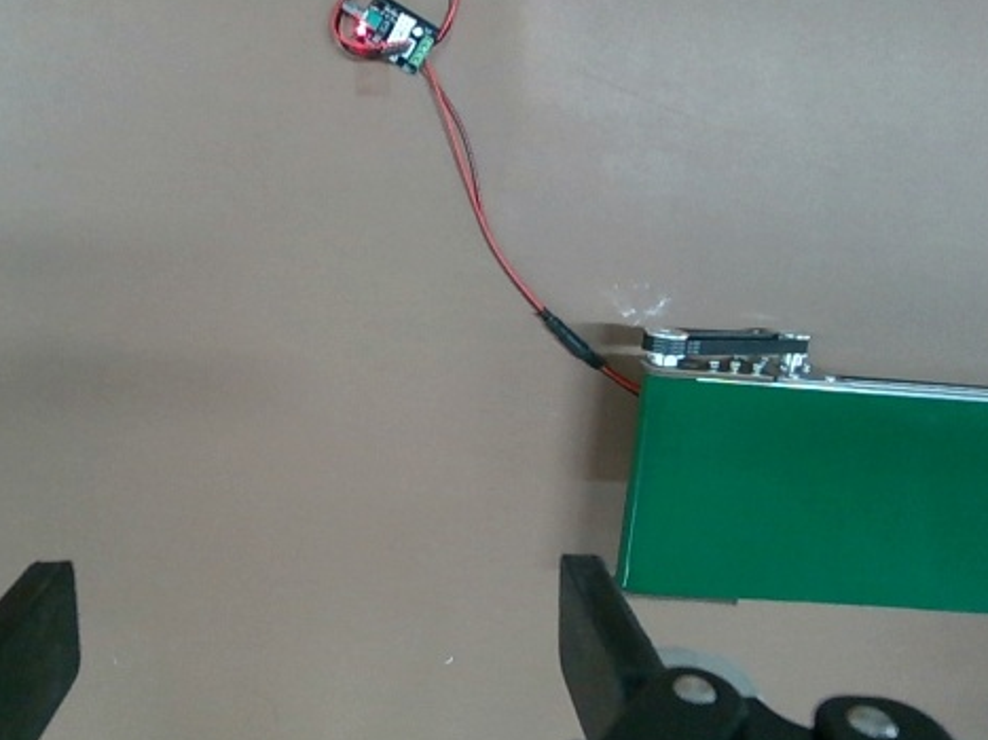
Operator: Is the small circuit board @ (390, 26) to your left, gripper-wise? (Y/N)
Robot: N
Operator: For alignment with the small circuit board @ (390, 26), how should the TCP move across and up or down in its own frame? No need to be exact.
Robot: right: 2 cm, up: 19 cm
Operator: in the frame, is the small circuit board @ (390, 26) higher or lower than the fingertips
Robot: higher
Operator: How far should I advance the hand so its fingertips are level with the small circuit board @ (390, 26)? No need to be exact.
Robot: 39 cm
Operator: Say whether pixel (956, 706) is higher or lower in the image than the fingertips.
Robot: lower
